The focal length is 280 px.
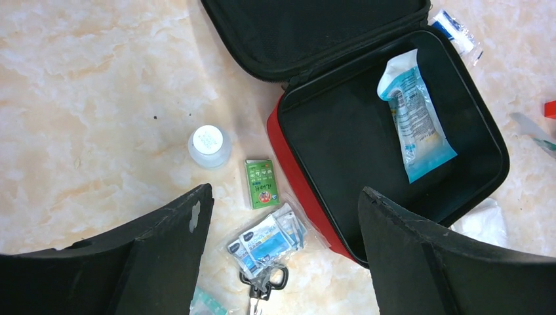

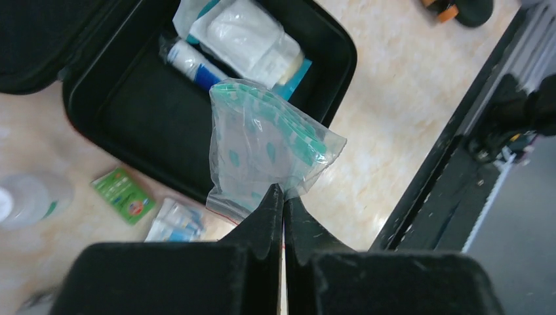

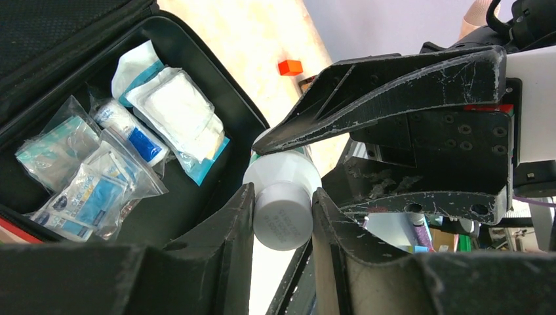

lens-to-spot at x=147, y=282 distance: 3.2cm
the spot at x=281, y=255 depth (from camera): 51.1cm
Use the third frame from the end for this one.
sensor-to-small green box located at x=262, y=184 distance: 35.9cm
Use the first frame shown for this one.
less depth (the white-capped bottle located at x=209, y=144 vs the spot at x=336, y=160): the white-capped bottle located at x=209, y=144
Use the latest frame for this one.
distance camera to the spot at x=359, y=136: 20.7cm
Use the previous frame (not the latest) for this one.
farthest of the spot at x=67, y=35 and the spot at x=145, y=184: the spot at x=145, y=184
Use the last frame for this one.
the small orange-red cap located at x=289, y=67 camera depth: 58.0cm
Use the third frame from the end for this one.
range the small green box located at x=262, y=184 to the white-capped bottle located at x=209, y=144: 10.8cm
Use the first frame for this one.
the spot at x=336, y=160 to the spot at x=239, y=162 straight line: 13.2cm
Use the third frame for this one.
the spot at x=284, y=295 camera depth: 50.3cm
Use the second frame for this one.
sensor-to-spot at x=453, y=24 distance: 51.8cm
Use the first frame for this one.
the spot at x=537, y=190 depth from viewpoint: 46.6cm
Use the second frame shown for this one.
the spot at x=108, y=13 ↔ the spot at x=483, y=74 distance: 62.3cm
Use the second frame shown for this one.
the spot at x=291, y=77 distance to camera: 35.9cm
